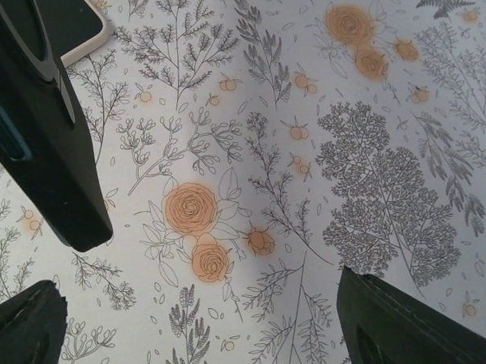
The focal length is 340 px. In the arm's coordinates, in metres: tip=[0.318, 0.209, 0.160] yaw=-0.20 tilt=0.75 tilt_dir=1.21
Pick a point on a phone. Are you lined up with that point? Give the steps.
Phone: pixel (74, 21)
Where the gripper would land if lowered straight down: (180, 287)
Gap right in the image: about -0.089 m
Gap up in the image: about 0.202 m
Image right, in the arm's axes = (cos(yaw), sin(yaw)) = (cos(-0.20), sin(-0.20)) = (0.980, -0.199)
Image up, in the arm's axes = (-sin(yaw), cos(yaw)) = (0.199, 0.980)
Move = gap right * image right + gap up * image up = -0.089 * (0.980, -0.199) + 0.202 * (0.199, 0.980) = (-0.047, 0.216) m
New position = tip + move = (0.318, 0.209) + (-0.047, 0.216) = (0.271, 0.425) m
Distance to move = sqrt((-0.047)^2 + 0.216^2) = 0.221 m
Lined up (within 0.02 m)? 0.221 >= 0.02, so no
